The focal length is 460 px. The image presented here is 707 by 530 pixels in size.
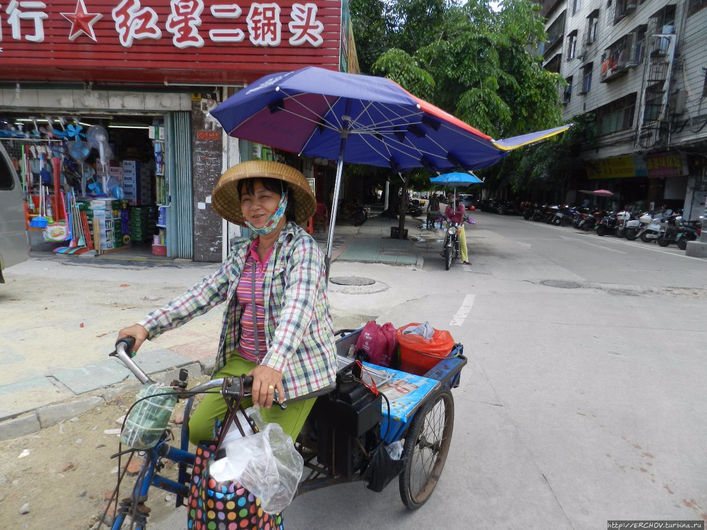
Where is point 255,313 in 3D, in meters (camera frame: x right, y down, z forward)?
(-0.45, 0.22, 2.11)

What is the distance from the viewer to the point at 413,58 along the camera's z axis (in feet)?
39.4

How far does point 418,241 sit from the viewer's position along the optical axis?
15.6m

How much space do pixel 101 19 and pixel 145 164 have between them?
369cm

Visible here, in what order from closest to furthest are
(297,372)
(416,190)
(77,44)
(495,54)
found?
(297,372), (77,44), (495,54), (416,190)

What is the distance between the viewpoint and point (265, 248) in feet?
7.34

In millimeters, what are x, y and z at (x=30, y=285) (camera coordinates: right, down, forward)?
(-4947, 317, 6973)

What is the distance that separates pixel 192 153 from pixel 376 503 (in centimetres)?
800

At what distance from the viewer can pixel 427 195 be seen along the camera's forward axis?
63.2m

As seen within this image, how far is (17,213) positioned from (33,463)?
14.9 feet

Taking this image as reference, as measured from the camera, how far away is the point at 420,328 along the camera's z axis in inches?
128

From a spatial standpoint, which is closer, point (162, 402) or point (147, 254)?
point (162, 402)

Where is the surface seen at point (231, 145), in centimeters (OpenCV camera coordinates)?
(-234, -230, 876)

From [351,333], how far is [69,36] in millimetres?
8306

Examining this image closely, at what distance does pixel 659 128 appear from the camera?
19.6m

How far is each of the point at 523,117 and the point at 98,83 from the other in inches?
425

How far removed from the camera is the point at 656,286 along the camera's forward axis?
8.77m

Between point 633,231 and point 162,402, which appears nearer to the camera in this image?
point 162,402

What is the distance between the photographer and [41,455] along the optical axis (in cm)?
300

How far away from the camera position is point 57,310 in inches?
227

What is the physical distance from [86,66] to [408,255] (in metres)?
7.77

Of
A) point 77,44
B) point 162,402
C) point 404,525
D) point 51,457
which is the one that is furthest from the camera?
point 77,44

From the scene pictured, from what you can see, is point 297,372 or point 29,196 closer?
point 297,372
